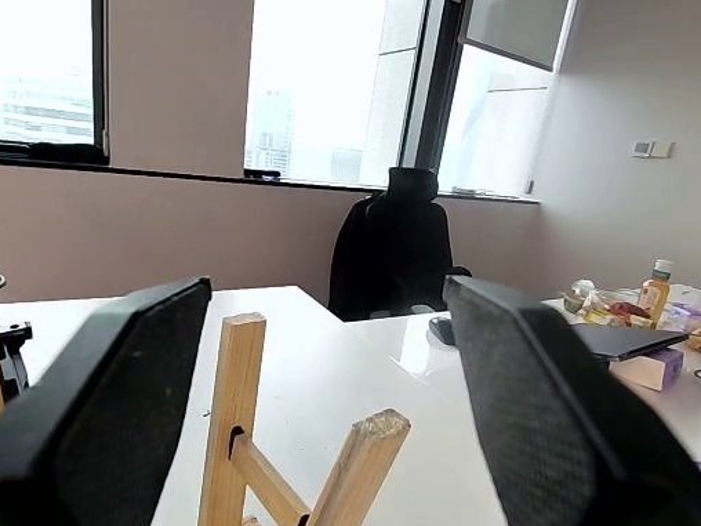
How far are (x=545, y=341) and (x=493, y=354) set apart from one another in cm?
1.2

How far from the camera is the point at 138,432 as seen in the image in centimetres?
6.9

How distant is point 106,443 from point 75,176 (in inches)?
59.11

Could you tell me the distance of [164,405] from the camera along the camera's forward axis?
7.8cm

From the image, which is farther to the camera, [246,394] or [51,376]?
[246,394]

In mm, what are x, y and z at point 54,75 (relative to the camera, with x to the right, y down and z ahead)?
(-968, -615, 1349)

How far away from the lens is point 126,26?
4.288 feet

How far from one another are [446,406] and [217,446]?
0.506 metres

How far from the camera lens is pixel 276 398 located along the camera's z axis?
2.110ft

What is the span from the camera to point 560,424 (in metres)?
0.061

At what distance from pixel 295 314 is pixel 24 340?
2.129 feet

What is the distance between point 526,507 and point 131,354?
0.070 m

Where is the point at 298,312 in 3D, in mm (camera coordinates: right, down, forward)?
(-119, 114, 955)

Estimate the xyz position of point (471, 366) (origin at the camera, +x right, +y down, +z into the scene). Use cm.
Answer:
(2.6, 2.2, 9.0)

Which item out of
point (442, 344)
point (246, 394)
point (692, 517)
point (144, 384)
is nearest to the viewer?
point (692, 517)

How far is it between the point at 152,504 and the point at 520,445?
2.58 inches

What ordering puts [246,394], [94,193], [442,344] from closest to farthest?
[246,394], [442,344], [94,193]

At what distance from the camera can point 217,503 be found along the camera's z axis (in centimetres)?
26.4

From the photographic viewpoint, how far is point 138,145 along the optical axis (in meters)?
1.394

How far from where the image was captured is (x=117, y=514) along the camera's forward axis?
2.51 inches

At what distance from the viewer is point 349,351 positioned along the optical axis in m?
0.818

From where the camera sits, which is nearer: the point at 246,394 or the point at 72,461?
the point at 72,461

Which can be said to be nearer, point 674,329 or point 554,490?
point 554,490
